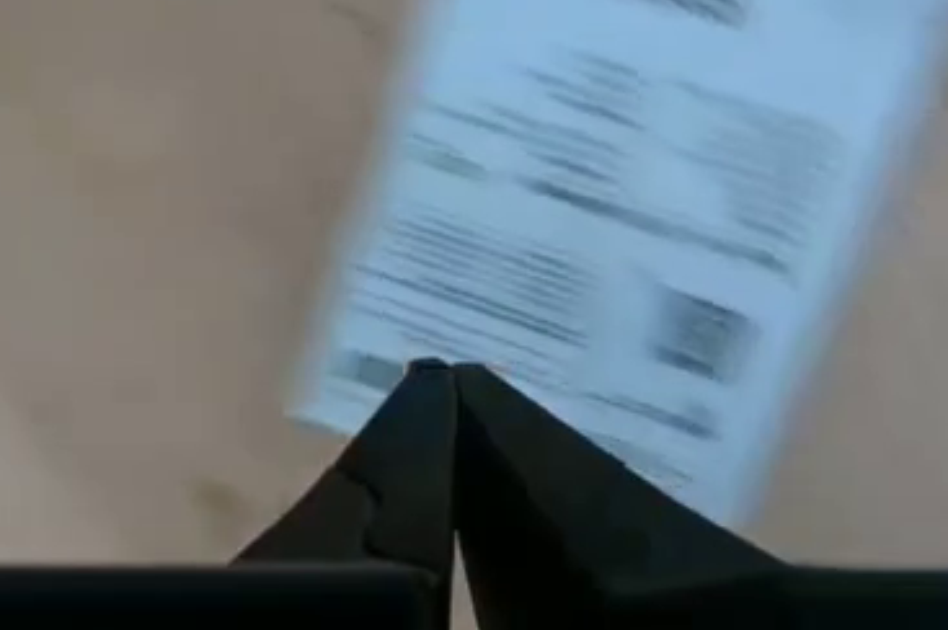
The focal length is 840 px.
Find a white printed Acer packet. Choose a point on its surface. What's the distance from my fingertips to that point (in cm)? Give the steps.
Where the fingertips would meet: at (444, 397), depth ≈ 10.9 cm
White printed Acer packet: at (685, 29), depth ≈ 15.8 cm
Forward = object depth - fingertip depth = 15.8 - 10.9 = 4.9 cm
Right of the fingertips ≈ 5.1 cm
Down from the fingertips ≈ -6.1 cm
Distance = √(forward² + right² + down²) = √(4.9² + 5.1² + (-6.1)²) = 9.3 cm
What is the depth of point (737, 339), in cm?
16.3
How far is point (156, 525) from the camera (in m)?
0.193
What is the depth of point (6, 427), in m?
0.199
